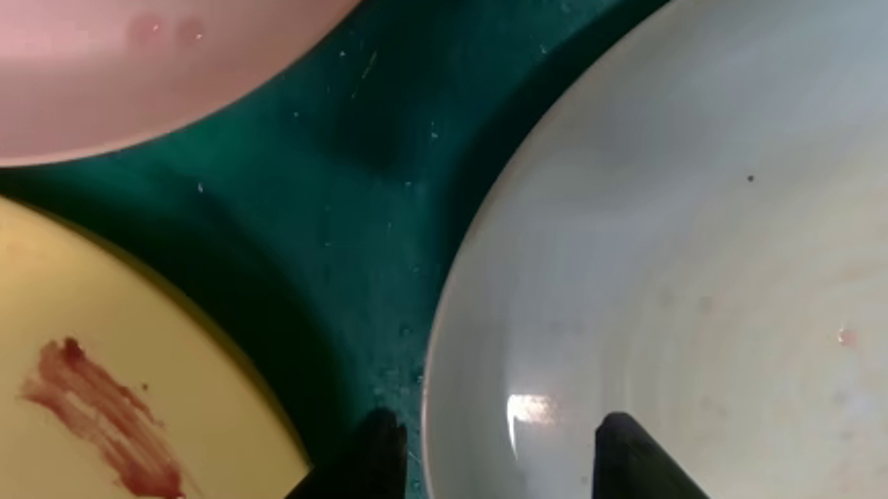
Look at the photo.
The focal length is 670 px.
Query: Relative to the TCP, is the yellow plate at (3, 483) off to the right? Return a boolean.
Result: false
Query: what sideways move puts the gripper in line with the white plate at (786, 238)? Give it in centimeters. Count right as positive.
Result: 5.6
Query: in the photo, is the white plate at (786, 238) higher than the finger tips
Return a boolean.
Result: true
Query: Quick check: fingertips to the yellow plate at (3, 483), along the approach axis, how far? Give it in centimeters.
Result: 2.9
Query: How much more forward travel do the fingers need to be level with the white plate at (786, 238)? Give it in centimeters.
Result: 4.2
